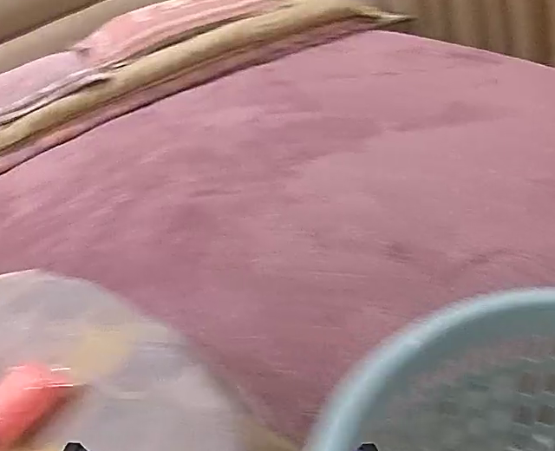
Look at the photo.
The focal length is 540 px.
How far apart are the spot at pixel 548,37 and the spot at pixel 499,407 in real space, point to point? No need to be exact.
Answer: about 182cm
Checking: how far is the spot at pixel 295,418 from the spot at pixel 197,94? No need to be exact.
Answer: about 123cm
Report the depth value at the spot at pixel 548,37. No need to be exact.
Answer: about 171cm
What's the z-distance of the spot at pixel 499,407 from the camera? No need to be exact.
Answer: about 33cm
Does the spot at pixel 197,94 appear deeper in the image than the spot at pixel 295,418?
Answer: yes
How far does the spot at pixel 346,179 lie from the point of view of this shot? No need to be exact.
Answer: about 86cm
